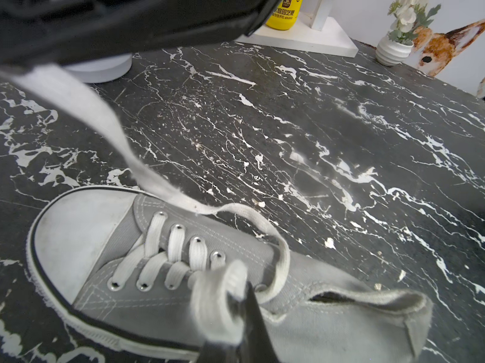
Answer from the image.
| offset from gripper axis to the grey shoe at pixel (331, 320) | right by 2.3 in, down by 1.8 in |
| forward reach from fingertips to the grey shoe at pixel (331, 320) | 0.6 in |
